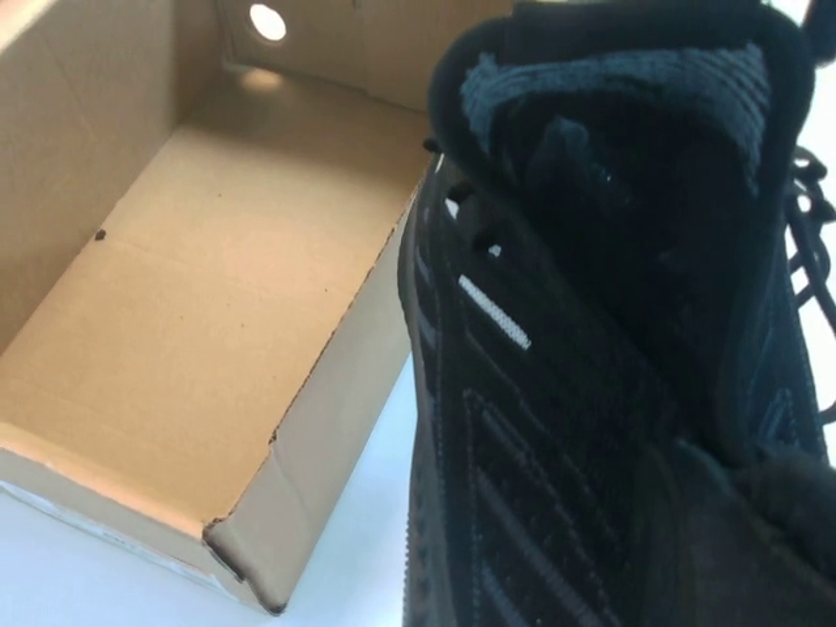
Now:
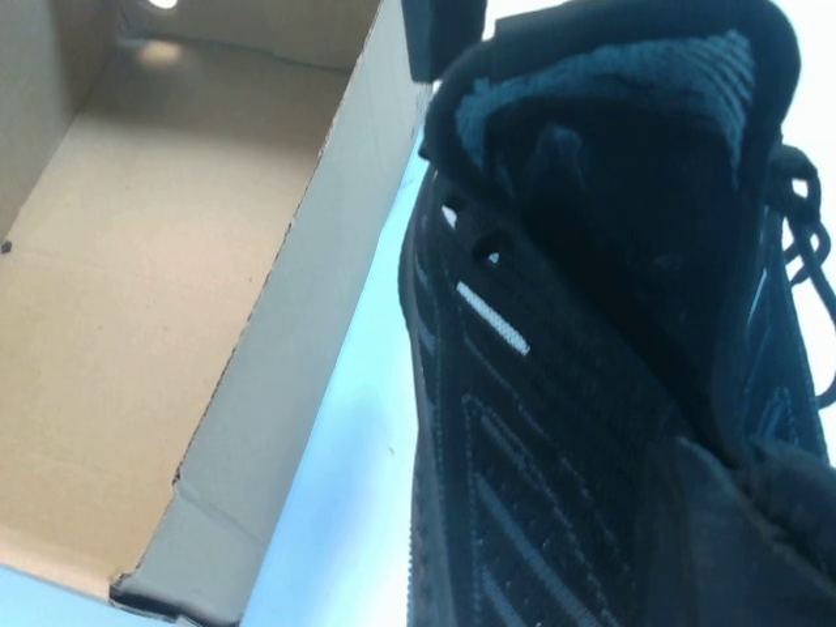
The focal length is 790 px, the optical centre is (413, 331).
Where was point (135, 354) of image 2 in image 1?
[210, 346]
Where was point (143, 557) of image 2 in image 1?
[235, 505]
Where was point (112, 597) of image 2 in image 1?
[204, 539]
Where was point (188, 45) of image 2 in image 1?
[289, 76]
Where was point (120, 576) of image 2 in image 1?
[213, 520]
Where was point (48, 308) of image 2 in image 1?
[134, 295]
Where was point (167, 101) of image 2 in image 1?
[264, 123]
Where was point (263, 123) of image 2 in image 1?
[351, 152]
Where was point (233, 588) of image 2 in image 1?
[287, 569]
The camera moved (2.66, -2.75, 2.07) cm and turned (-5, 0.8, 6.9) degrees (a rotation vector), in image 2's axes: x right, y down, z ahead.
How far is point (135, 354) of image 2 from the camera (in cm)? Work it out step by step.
Match in image 1: (210, 346)
Lens distortion: small
Without the rotation = (210, 346) rotated by (5, -0.8, -6.9) degrees = (197, 302)
Parallax in x = 197 - 135 = 62 px
Pixels from centre = 197 - 413 = -216 px
Depth = (focal length * move right - pixels from centre * move ahead) / parallax = (790 * 2.66 - (-216) * 2.07) / 62 = (2101.4 - (-447.12)) / 62 = 2548.52 / 62 = 41.1 cm
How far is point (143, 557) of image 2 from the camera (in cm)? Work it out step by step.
Match in image 1: (235, 505)
Lens distortion: small
Without the rotation = (235, 505) rotated by (5, -0.8, -6.9) degrees = (244, 455)
Parallax in y = 455 - 557 = -102 px
Pixels from centre = 455 - 331 = 124 px
Depth = (focal length * move down - pixels from centre * move ahead) / parallax = (790 * (-2.75) - 124 * 2.07) / (-102) = (-2172.5 - 256.68) / (-102) = -2429.18 / (-102) = 23.8 cm
